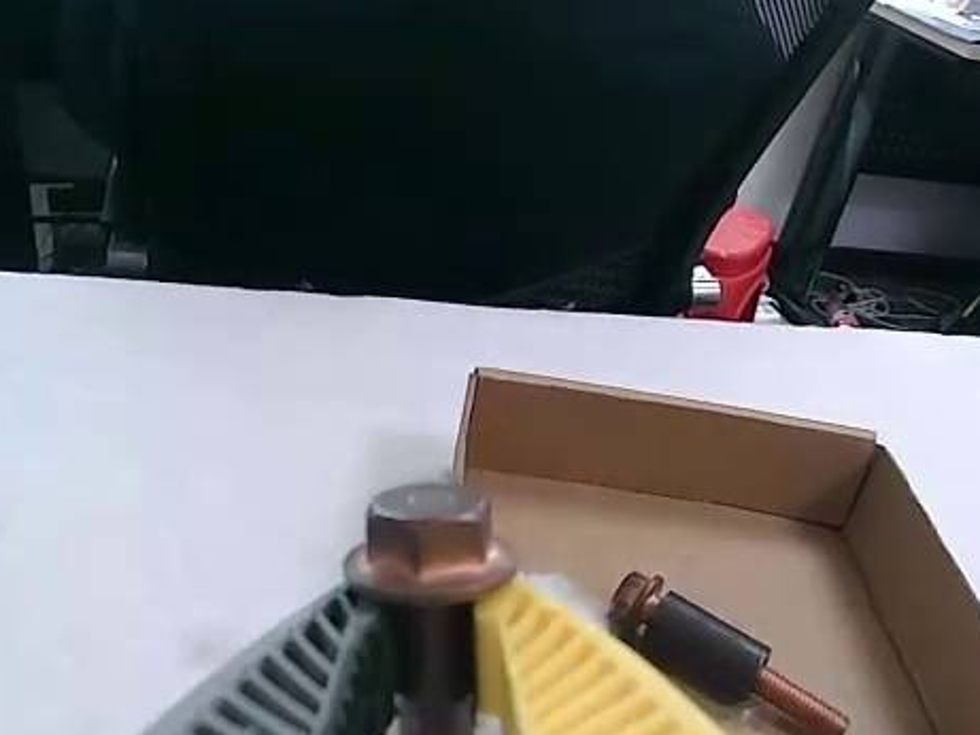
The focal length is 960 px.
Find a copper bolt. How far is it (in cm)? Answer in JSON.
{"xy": [432, 680], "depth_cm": 11.8}
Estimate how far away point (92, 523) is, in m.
0.306
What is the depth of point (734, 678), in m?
0.278
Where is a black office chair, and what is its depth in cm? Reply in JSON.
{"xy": [490, 83], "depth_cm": 57.2}
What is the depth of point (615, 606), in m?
0.297
